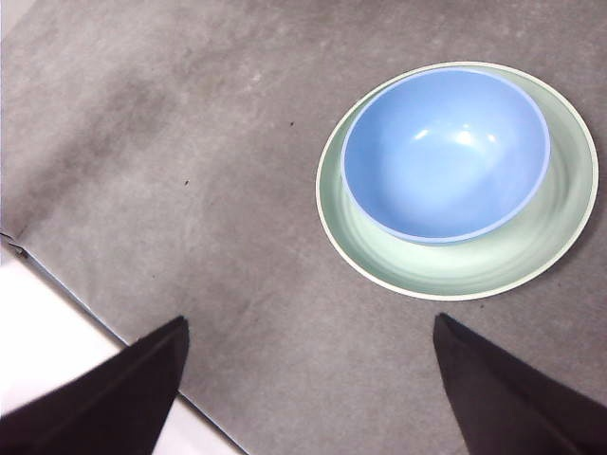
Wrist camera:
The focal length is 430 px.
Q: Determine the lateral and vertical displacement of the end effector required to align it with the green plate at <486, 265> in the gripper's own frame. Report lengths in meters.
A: 0.125 m to the right, 0.066 m down
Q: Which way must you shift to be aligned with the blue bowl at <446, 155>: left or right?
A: right
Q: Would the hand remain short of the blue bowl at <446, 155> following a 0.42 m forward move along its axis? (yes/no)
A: no
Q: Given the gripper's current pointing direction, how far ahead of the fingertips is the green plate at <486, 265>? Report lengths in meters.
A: 0.173 m
